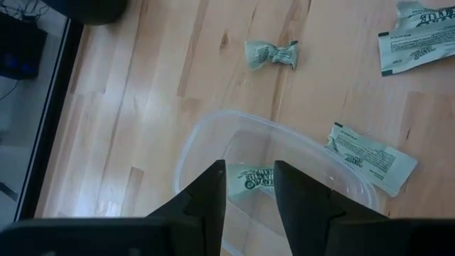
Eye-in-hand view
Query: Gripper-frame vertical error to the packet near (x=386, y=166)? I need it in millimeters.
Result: Down 27mm.
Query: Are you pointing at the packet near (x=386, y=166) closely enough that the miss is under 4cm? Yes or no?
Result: No.
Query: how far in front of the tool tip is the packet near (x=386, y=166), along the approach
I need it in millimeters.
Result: Approx. 54mm.
